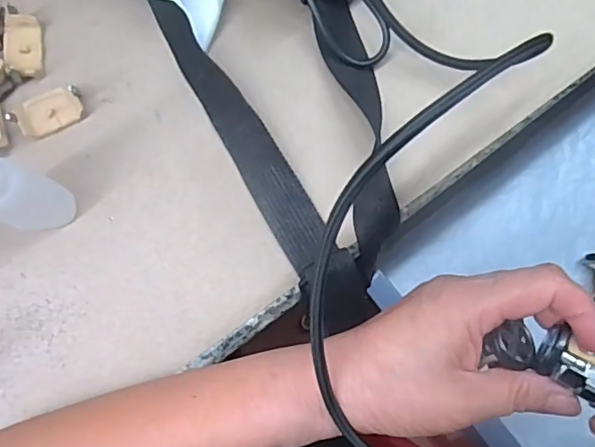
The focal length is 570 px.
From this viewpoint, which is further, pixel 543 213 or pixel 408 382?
pixel 543 213

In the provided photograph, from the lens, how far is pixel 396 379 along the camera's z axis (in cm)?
22.9

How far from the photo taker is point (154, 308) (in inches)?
11.01

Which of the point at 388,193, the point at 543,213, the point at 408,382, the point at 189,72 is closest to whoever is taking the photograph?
the point at 408,382

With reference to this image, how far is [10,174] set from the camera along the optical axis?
24.7 centimetres

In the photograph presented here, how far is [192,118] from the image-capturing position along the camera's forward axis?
11.79 inches

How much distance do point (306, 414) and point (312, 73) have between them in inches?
6.82

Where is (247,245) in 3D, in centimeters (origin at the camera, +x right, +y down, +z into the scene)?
(-2.5, 1.2, 28.5)

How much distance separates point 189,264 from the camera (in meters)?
0.283

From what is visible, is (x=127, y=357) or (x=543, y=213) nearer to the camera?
(x=127, y=357)

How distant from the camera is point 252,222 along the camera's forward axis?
11.32 inches

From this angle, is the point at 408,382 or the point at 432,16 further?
the point at 432,16

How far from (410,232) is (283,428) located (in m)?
0.335

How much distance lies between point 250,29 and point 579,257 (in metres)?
0.401

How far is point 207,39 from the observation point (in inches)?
11.64

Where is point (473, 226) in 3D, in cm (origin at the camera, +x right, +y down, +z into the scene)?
(17.0, 0.4, 54.0)

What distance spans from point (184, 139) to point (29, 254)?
96 millimetres

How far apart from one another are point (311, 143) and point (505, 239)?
0.314 meters

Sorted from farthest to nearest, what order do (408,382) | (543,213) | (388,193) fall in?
(543,213) > (388,193) > (408,382)

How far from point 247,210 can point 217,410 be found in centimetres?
10.2

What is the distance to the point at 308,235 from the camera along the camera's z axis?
11.02 inches

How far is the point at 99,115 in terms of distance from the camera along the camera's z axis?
30.3cm

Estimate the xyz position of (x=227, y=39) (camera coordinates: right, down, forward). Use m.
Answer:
(-0.036, -0.095, 0.304)
